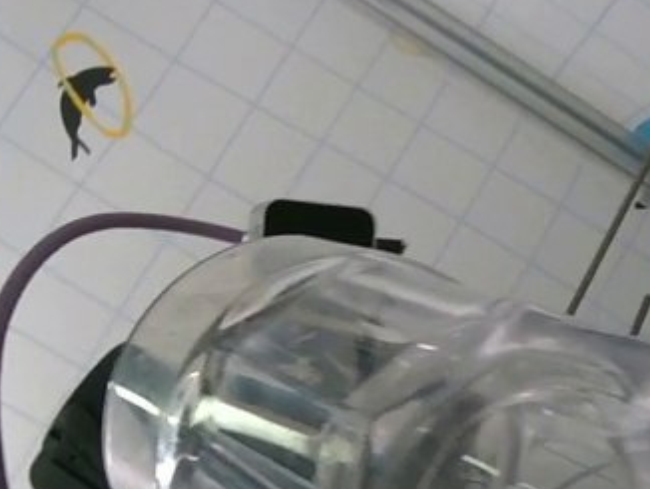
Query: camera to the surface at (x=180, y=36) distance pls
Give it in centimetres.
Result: 81.3cm
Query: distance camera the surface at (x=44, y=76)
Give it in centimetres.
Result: 80.0cm
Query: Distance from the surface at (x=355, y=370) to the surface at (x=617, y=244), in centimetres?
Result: 75.6cm
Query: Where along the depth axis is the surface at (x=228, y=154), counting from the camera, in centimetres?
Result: 79.8cm
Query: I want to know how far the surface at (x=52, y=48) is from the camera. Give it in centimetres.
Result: 80.5cm
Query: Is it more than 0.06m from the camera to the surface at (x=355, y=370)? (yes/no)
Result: yes
